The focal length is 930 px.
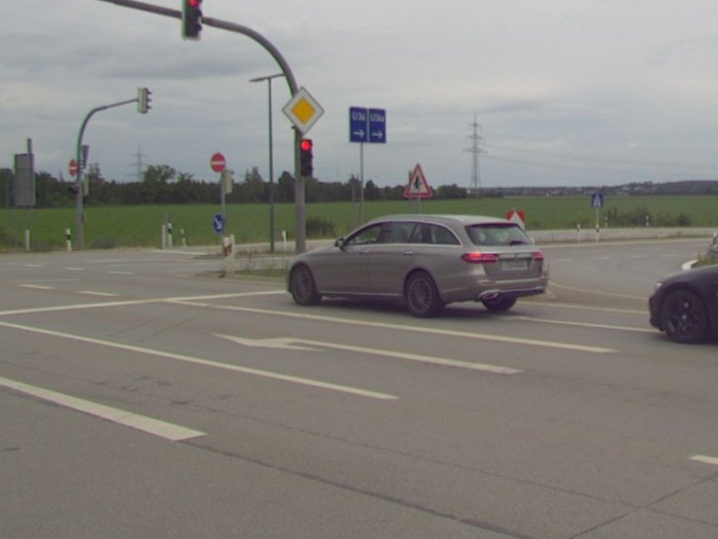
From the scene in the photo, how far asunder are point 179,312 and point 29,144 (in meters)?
32.5

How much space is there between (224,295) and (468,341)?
31.2 feet

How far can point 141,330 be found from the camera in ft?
42.9

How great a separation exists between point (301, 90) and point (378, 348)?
530 inches

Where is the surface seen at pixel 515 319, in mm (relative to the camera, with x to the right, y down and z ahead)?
(2297, 719, 13500)

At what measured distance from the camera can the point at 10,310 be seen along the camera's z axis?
55.1 ft

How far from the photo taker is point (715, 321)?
9995mm

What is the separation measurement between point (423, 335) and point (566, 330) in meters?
1.89

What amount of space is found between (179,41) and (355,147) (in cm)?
523

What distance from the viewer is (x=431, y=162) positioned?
25.6 metres

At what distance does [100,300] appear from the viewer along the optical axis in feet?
60.7

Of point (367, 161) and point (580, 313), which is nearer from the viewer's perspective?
point (580, 313)

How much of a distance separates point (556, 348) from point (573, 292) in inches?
356

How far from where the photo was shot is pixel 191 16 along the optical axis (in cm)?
2090

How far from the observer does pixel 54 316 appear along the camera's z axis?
15477 mm

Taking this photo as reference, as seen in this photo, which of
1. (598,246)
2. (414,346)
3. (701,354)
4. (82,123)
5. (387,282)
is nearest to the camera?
(701,354)

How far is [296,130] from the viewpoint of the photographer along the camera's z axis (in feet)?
75.4

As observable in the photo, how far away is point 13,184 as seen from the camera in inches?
1826

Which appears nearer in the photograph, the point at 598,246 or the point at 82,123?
the point at 82,123

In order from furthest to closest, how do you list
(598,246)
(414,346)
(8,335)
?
(598,246)
(8,335)
(414,346)

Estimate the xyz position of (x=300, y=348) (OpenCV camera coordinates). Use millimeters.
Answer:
(-619, 858, 10926)

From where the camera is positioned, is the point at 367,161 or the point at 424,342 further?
the point at 367,161

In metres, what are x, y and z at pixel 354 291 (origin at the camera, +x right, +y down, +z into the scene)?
(-0.03, 0.32, 14.83)
